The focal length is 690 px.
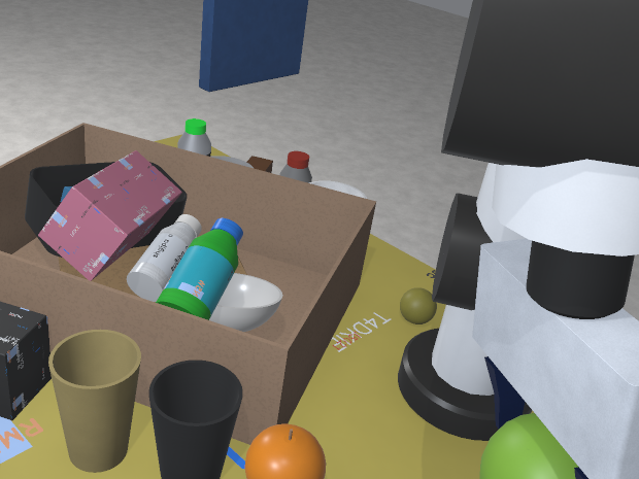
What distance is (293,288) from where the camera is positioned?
0.839m

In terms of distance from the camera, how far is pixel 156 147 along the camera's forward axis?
0.868 meters

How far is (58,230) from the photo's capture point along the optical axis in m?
0.638

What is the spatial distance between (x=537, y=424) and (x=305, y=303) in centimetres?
47.0

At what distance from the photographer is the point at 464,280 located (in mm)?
602

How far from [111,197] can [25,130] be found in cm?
214.2

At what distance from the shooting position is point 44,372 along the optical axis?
25.19 inches

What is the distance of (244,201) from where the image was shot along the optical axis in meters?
0.863

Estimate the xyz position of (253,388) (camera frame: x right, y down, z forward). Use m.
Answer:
(-0.057, 0.128, 0.591)

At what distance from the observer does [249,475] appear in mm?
553

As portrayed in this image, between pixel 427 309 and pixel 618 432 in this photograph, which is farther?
pixel 427 309

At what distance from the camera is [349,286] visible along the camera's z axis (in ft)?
2.610

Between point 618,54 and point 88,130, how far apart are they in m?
0.775

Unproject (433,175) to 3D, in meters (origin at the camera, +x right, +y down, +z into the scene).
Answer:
(0.441, -0.248, 2.697)

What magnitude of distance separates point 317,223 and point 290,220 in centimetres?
3.6

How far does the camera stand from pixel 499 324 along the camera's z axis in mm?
366

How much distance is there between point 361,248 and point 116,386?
1.172 ft

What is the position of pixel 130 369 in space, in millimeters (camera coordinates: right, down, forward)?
(-158, 109, 571)

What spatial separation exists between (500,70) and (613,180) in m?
0.063
